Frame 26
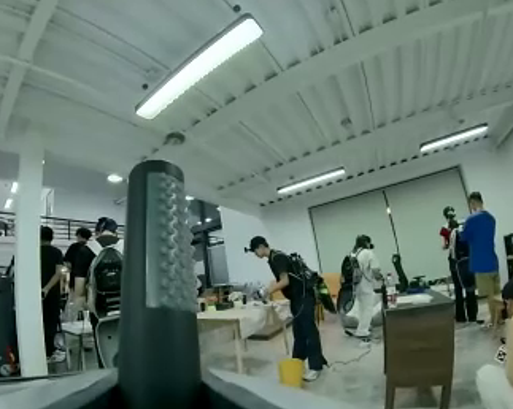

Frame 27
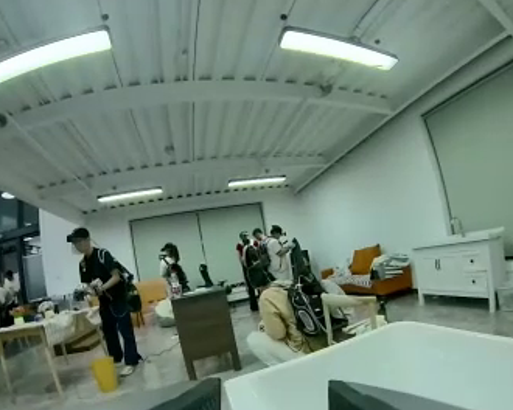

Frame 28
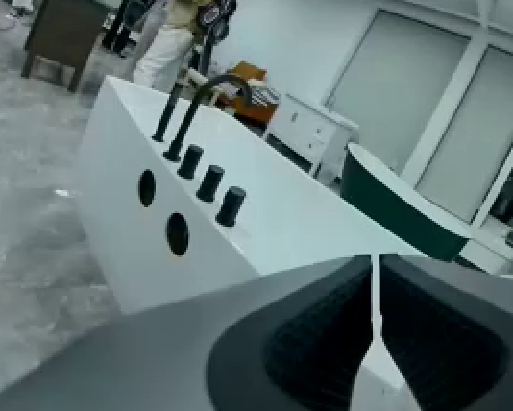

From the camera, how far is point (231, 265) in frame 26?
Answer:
4.79 metres
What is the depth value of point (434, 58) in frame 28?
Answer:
2.88 metres
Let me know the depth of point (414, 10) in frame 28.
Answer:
2.92 metres
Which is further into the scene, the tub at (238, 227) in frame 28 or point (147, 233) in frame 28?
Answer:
point (147, 233) in frame 28
